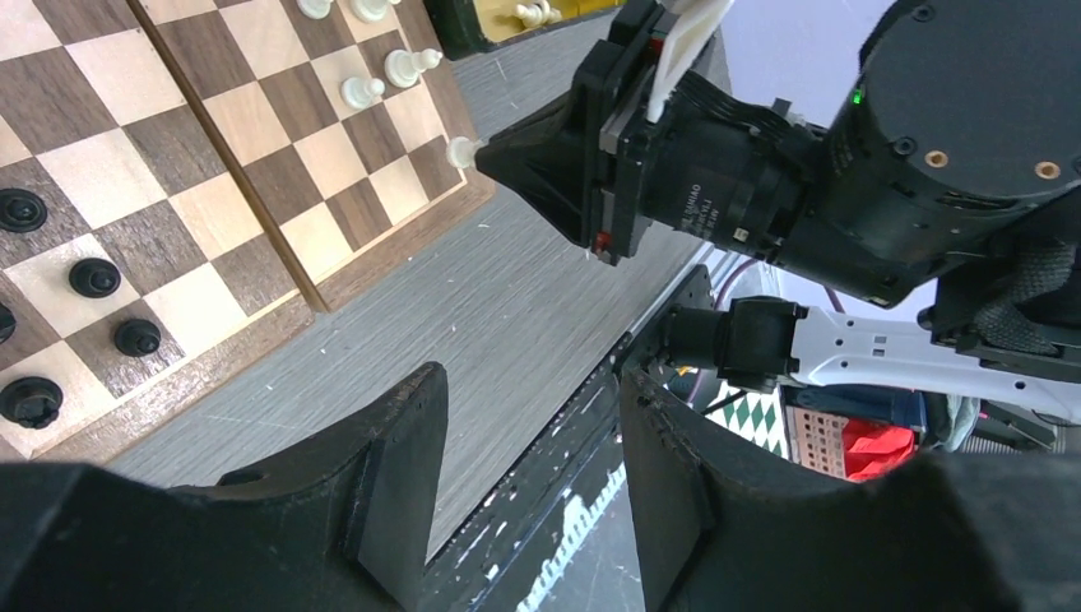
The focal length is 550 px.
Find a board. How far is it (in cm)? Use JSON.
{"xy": [106, 149], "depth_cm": 21.4}
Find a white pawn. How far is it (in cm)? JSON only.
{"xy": [407, 64], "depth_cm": 30.1}
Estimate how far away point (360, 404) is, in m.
0.335
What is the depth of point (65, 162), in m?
0.205
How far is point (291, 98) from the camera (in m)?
0.264
